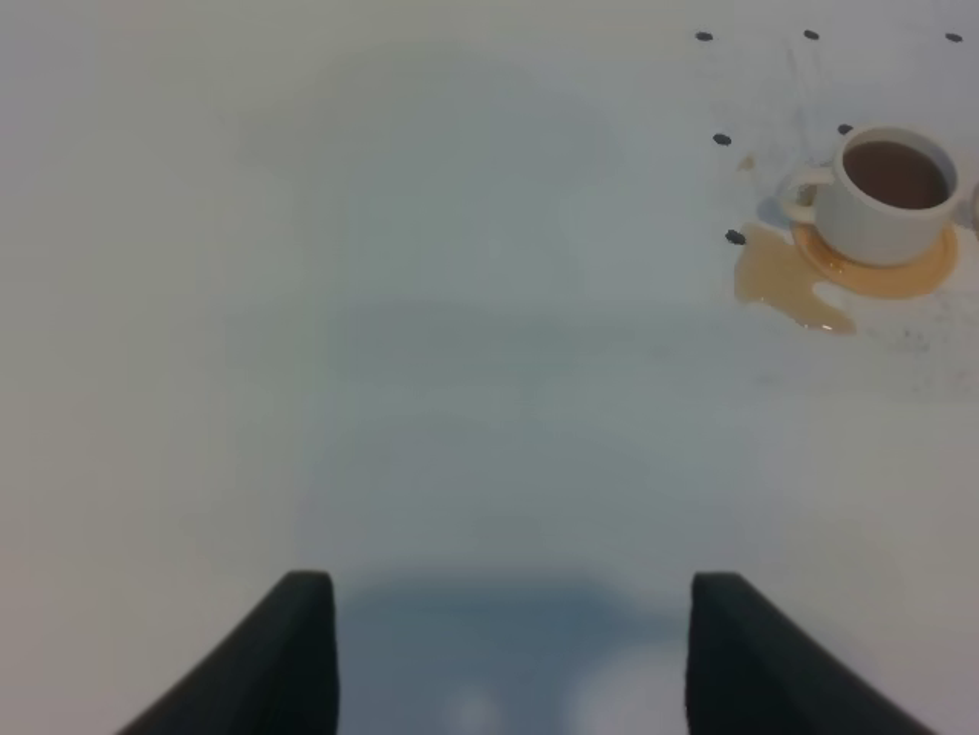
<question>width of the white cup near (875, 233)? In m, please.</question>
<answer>About 0.051 m.</answer>
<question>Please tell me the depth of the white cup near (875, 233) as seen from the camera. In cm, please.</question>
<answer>About 37.5 cm.</answer>
